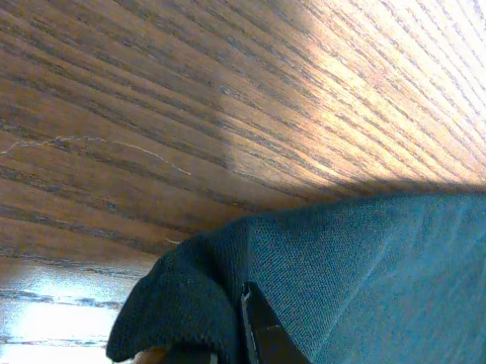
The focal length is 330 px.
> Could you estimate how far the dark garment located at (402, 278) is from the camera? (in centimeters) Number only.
17.4
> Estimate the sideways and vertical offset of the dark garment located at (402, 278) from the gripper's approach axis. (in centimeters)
right 9.1 / down 5.1
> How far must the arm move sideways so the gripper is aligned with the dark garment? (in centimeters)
right 9.1
